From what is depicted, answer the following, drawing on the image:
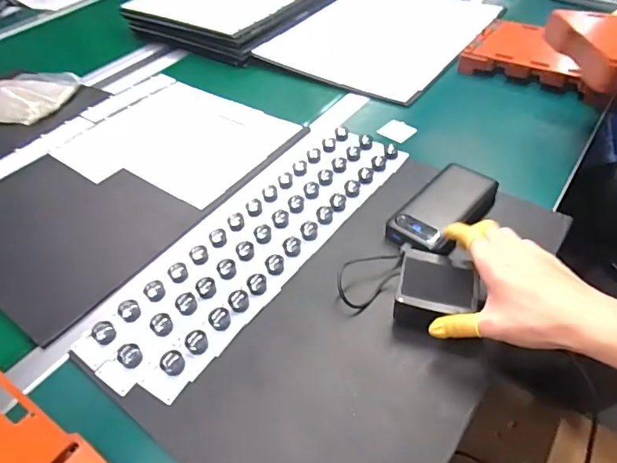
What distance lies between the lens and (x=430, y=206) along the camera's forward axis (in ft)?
1.82

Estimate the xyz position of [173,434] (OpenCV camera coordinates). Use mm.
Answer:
(-123, 185, 407)

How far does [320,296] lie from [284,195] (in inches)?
6.95

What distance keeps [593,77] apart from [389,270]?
0.34 meters

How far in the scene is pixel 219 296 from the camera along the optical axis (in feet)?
1.67

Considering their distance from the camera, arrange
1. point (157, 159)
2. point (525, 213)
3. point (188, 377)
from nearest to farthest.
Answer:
point (188, 377), point (525, 213), point (157, 159)

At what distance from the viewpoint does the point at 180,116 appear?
794mm

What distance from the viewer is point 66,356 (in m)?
0.47

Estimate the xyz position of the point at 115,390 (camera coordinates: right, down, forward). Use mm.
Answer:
(-187, 154, 434)

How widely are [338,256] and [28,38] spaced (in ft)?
3.78

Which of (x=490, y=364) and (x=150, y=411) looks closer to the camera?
(x=150, y=411)

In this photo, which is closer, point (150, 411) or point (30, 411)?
point (30, 411)

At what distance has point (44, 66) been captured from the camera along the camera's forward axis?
1250mm

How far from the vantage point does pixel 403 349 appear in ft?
1.48

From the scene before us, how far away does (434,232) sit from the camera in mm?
524

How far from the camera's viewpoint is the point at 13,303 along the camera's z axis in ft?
1.77

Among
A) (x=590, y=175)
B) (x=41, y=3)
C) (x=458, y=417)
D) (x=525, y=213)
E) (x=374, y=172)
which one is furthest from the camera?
(x=41, y=3)

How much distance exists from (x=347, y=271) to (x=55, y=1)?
1.43 meters

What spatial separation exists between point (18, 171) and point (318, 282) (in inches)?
20.03

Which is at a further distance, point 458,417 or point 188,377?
point 188,377

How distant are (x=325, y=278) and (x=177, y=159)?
346 mm

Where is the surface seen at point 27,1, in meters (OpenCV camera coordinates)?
(-0.811, -0.662, 1.291)

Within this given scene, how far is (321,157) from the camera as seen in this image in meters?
0.67
